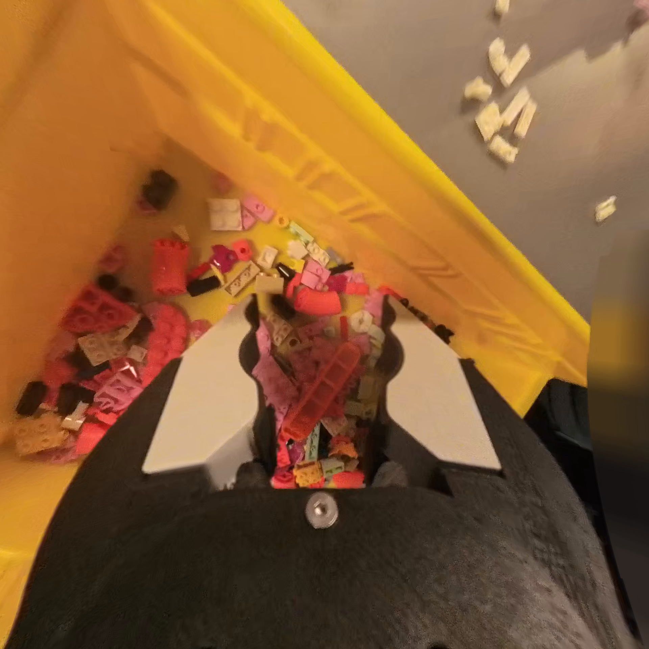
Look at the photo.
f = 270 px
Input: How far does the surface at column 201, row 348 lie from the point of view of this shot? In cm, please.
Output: Maybe 9.5 centimeters.
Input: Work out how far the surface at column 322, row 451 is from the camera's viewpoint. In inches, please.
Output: Maybe 7.9 inches.
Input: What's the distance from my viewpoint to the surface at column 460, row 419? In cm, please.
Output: I'd estimate 7.2 centimeters.
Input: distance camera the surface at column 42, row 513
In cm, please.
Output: Roughly 12.9 centimeters.
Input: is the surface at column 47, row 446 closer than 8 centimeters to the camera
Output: Nope
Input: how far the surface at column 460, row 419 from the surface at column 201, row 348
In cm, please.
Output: Somewhere around 8.4 centimeters.
